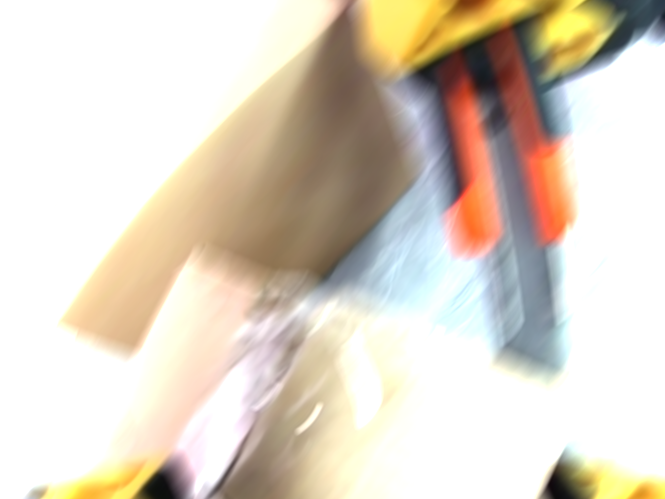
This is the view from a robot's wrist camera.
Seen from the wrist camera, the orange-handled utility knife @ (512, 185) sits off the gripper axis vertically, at 0.061 m up.
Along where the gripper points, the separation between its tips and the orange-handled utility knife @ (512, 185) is 0.035 m.
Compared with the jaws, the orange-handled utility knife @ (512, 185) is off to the right.
